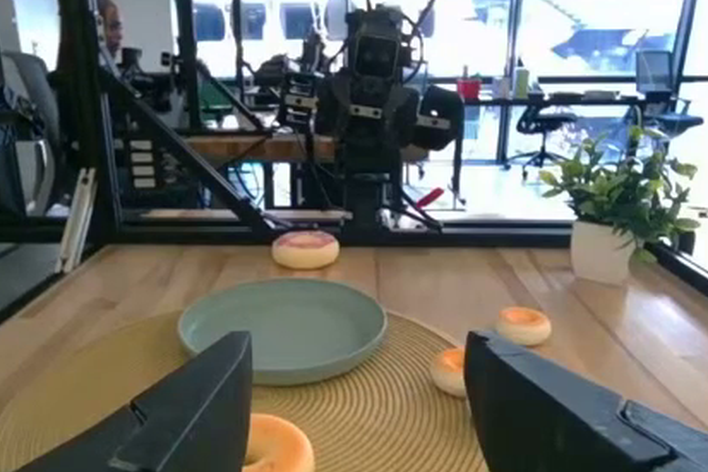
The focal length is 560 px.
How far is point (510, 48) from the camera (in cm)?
434.7
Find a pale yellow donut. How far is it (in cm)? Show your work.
Pixel: (523, 326)
Edge pixels: (499, 318), (548, 334)
Span in the image = sqrt((548 - 499)**2 + (334 - 318)**2) = 52 px
Physical span ~ 4.3 cm
Distance = focal length * physical span / span in the image = 560 * 4.3 / 52 = 46.3 cm
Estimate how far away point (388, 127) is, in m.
0.558
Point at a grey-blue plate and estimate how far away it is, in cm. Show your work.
Pixel: (314, 323)
Edge pixels: (179, 332), (383, 332)
Span in the image = 383 - 179 = 204 px
Physical span ~ 17.8 cm
Distance = focal length * physical span / span in the image = 560 * 17.8 / 204 = 48.9 cm
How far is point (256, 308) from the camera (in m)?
0.549
